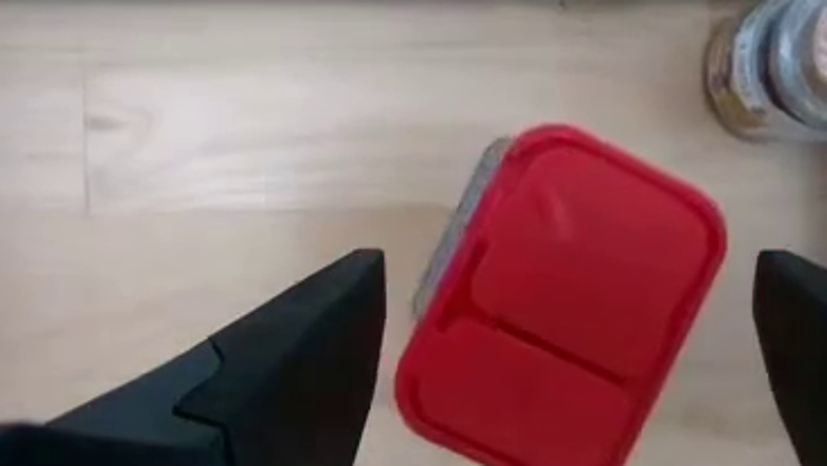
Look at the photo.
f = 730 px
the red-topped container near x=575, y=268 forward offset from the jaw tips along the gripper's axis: 2.4 centimetres
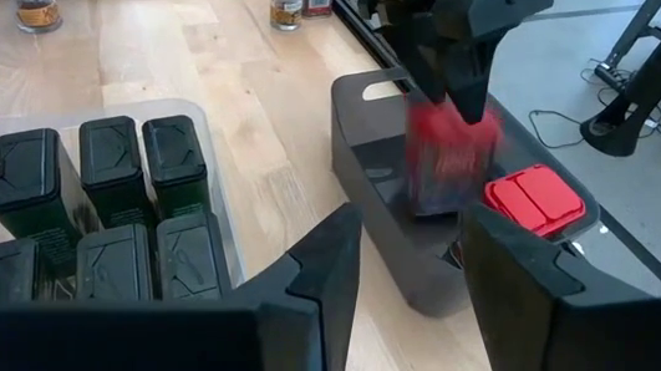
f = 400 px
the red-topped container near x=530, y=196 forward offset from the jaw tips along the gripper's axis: 15.1 centimetres
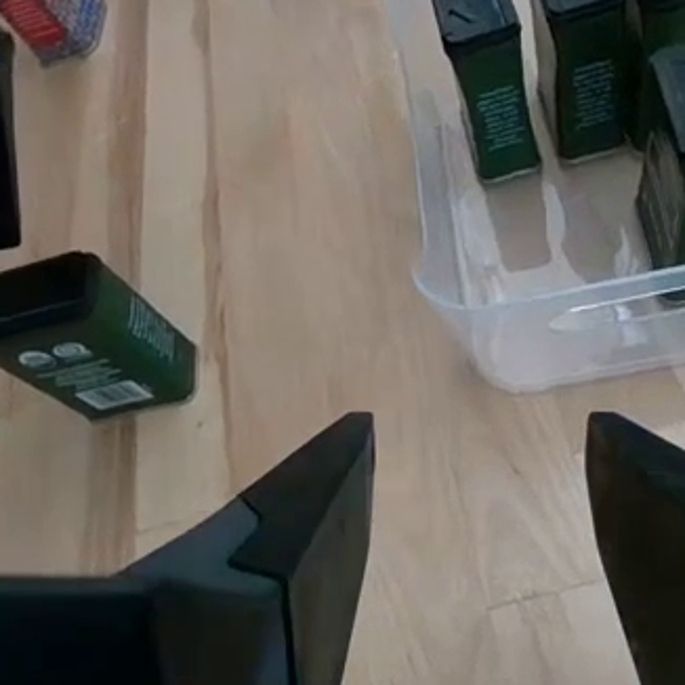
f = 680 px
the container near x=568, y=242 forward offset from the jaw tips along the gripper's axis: 20.6 centimetres
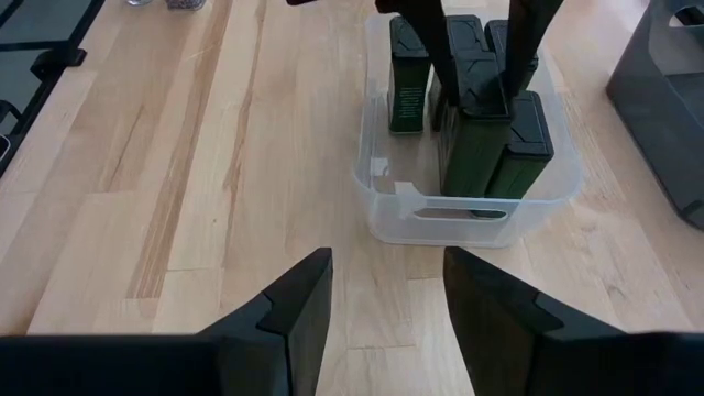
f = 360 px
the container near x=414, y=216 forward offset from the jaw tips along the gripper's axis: 13.0 centimetres
